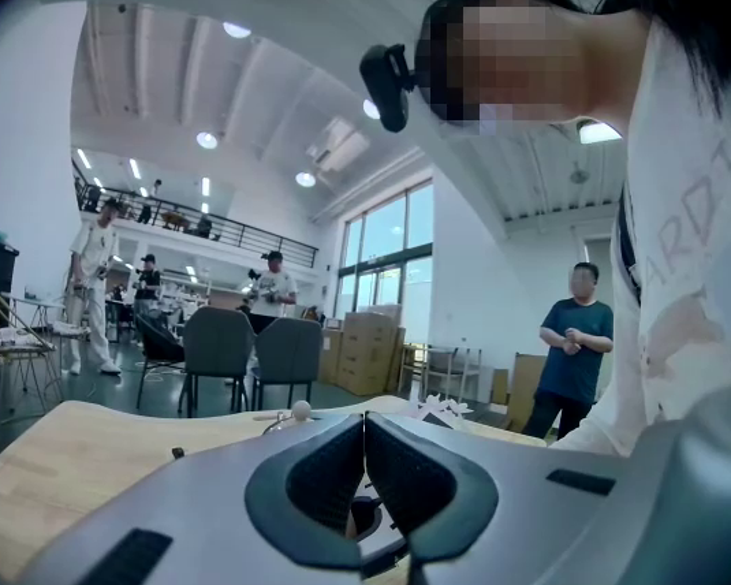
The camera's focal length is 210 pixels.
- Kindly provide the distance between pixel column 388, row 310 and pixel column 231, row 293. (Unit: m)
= 4.69
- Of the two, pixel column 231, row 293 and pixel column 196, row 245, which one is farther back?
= pixel column 231, row 293
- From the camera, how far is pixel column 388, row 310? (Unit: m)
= 3.30
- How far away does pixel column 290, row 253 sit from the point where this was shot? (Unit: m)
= 5.96
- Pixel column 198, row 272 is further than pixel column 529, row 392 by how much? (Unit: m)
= 2.86
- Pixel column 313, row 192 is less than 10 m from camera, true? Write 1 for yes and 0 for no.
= 1
